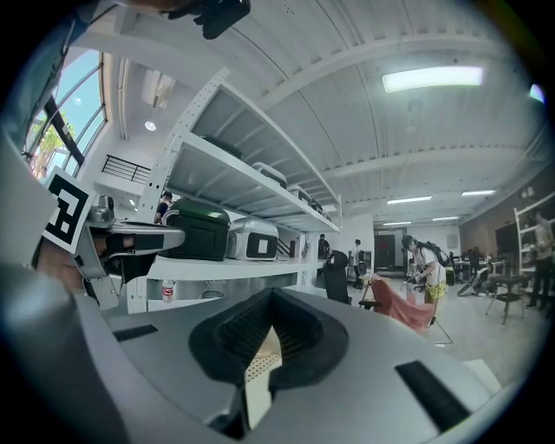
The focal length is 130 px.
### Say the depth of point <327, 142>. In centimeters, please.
about 188.2 cm

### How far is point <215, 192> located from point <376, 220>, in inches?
about 232.8 in

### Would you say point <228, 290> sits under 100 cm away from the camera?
no

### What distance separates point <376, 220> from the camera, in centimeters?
about 458.6 cm

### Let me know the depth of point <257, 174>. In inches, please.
about 22.7 in

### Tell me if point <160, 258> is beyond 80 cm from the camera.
no

